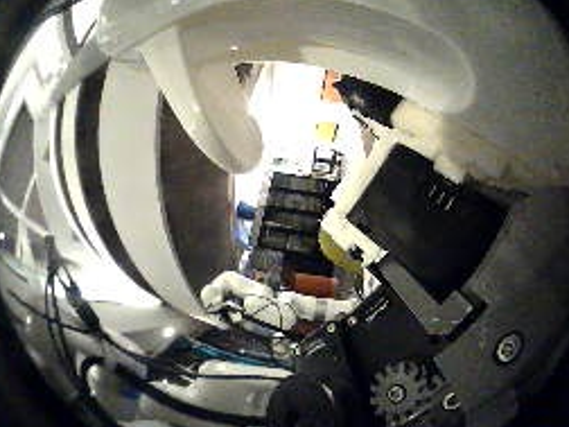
- depth of the spot at pixel (197, 233) (feet): 8
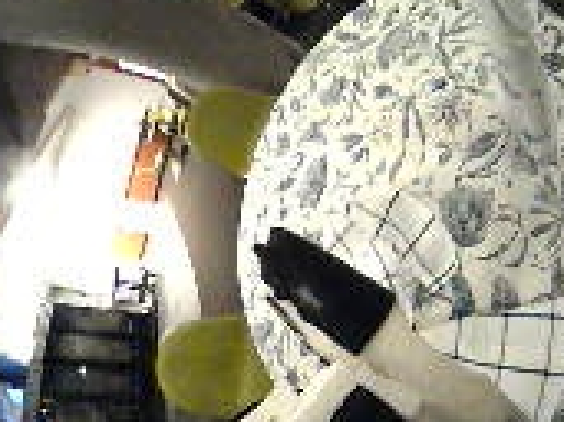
- depth of the spot at pixel (275, 196) (feet): 2
